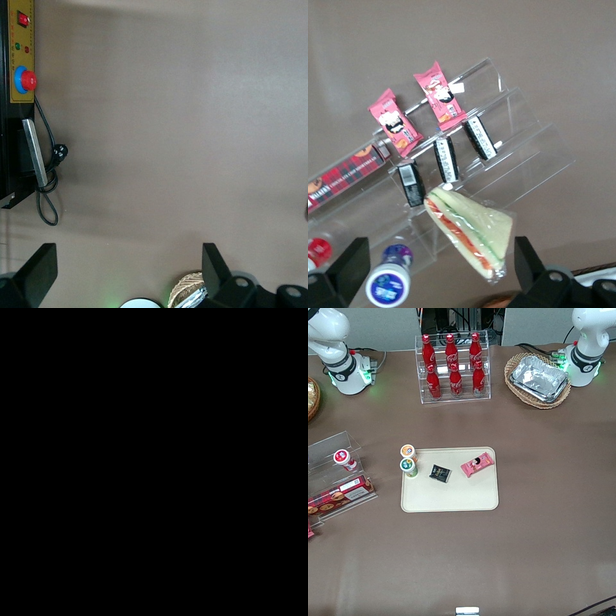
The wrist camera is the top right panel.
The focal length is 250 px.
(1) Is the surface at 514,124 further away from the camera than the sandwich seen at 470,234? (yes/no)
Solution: Yes.
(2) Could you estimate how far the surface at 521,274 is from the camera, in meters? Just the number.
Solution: 0.124
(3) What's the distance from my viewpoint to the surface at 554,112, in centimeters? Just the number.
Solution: 55.9
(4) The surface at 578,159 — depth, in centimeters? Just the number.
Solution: 57.3
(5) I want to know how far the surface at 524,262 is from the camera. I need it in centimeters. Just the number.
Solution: 11.6
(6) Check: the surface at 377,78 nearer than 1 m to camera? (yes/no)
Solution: Yes.
